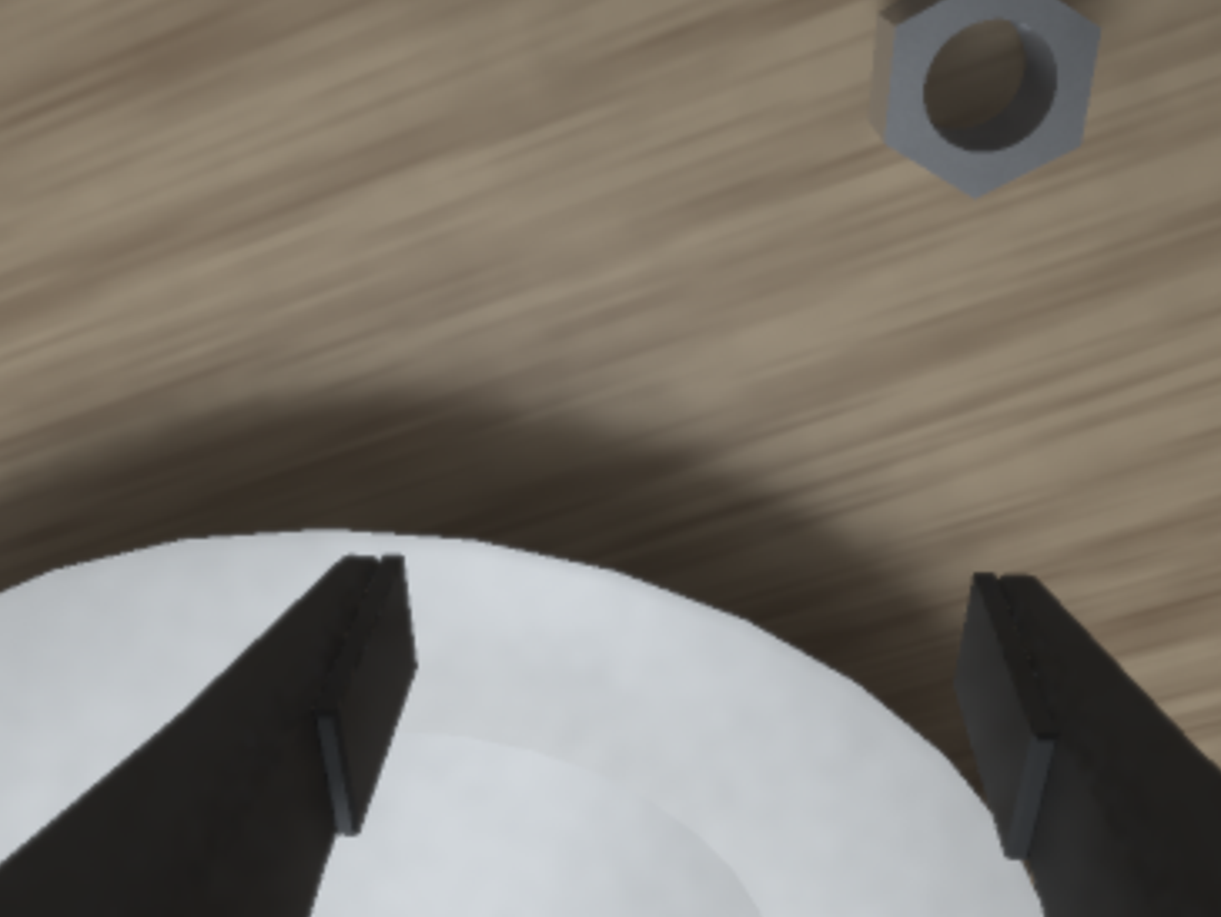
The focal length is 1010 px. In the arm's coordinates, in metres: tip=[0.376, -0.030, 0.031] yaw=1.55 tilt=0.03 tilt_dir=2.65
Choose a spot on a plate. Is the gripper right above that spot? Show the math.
Plate: pixel (500, 845)
Going straight down, the gripper lands at: (686, 385)
Gap right in the image ~ -0.035 m
Gap up in the image ~ -0.102 m
Image right, in the arm's axes = (cos(yaw), sin(yaw)) = (cos(1.55), sin(1.55)) = (0.021, 1.000)
Image up, in the arm's axes = (-sin(yaw), cos(yaw)) = (-1.000, 0.021)
Move = gap right * image right + gap up * image up = -0.035 * (0.021, 1.000) + (-0.102) * (-1.000, 0.021) = (0.101, -0.037) m
Goal = tip + move = (0.376, -0.030) + (0.101, -0.037) = (0.477, -0.067) m
Distance to move = sqrt(0.101**2 + (-0.037)**2) = 0.108 m
Lined up (within 0.02 m)? 0.108 >= 0.02, so no
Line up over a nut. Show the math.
Nut: pixel (1031, 108)
Going straight down, the gripper lands at: (686, 385)
Gap right in the image ~ 0.045 m
Gap up in the image ~ 0.047 m
Image right, in the arm's axes = (cos(yaw), sin(yaw)) = (cos(1.55), sin(1.55)) = (0.021, 1.000)
Image up, in the arm's axes = (-sin(yaw), cos(yaw)) = (-1.000, 0.021)
Move = gap right * image right + gap up * image up = 0.045 * (0.021, 1.000) + 0.047 * (-1.000, 0.021) = (-0.046, 0.046) m
Goal = tip + move = (0.376, -0.030) + (-0.046, 0.046) = (0.330, 0.016) m
Distance to move = sqrt((-0.046)**2 + 0.046**2) = 0.065 m
Lined up to begin with (within 0.02 m)? 0.065 >= 0.02, so no
